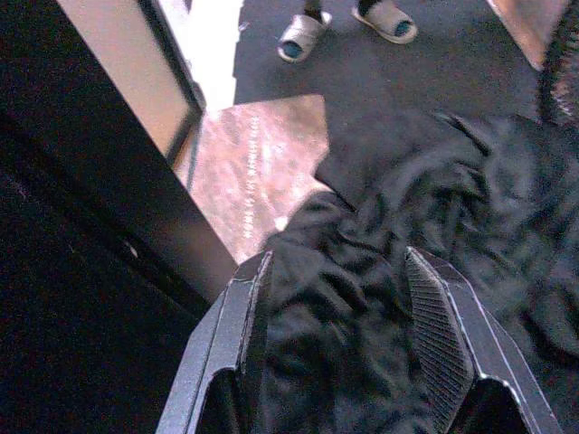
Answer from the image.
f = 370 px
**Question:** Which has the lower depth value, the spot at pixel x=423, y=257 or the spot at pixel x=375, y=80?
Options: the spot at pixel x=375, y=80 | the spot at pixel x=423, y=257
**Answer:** the spot at pixel x=423, y=257

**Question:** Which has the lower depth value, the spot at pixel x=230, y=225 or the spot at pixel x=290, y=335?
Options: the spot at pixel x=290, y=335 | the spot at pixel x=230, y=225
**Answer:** the spot at pixel x=290, y=335

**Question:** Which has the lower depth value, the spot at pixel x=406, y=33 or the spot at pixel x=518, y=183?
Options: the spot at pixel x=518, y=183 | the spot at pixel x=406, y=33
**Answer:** the spot at pixel x=518, y=183

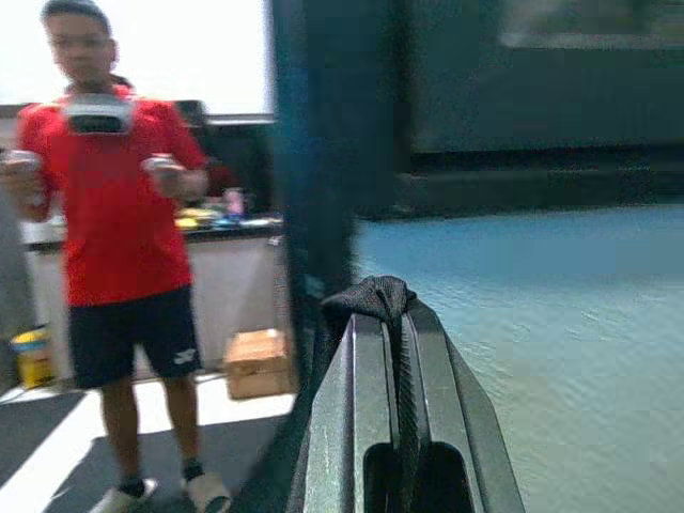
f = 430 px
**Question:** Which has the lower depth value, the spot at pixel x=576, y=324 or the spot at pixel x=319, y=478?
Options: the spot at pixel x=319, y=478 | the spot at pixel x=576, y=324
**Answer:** the spot at pixel x=319, y=478

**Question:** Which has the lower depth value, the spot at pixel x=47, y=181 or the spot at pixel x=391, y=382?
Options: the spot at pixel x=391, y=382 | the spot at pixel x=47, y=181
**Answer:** the spot at pixel x=391, y=382

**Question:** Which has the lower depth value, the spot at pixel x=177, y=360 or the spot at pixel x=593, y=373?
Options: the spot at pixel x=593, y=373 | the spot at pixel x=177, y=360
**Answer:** the spot at pixel x=593, y=373

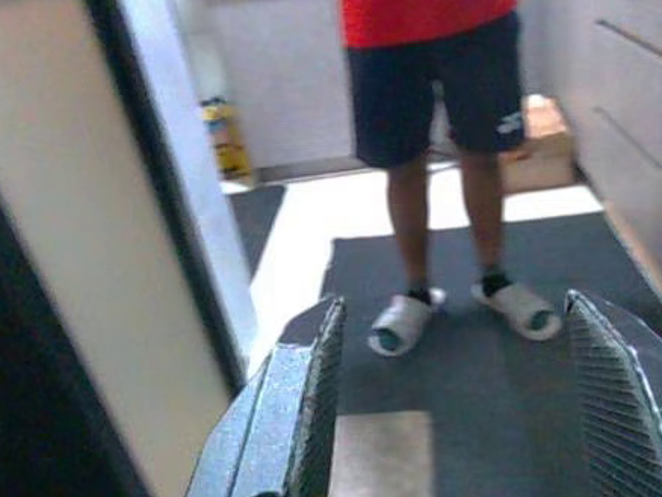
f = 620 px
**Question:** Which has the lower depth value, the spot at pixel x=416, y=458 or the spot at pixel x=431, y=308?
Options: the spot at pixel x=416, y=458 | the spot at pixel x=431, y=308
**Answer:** the spot at pixel x=416, y=458

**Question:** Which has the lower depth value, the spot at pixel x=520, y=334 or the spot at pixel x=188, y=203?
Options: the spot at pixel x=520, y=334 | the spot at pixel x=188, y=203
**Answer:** the spot at pixel x=188, y=203

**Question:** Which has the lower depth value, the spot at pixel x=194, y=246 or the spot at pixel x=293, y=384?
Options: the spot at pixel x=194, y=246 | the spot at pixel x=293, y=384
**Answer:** the spot at pixel x=293, y=384

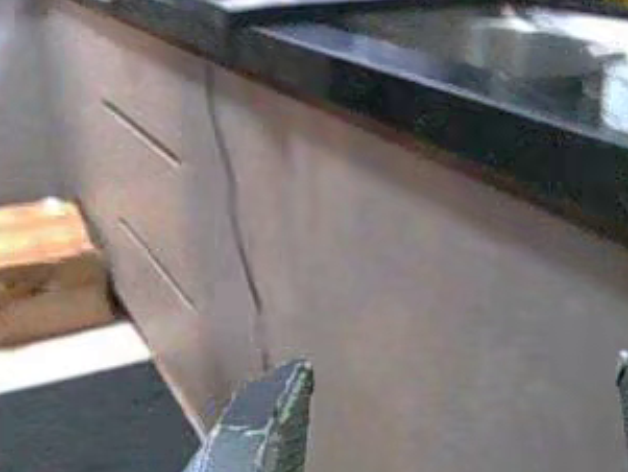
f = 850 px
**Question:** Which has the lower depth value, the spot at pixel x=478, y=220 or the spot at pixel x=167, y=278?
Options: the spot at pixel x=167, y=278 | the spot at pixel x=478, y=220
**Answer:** the spot at pixel x=478, y=220

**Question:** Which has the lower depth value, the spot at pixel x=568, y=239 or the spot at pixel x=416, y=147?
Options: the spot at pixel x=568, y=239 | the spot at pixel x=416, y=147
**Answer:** the spot at pixel x=568, y=239

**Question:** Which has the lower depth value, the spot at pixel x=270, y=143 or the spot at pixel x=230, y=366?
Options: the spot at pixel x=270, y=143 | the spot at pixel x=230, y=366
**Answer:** the spot at pixel x=270, y=143

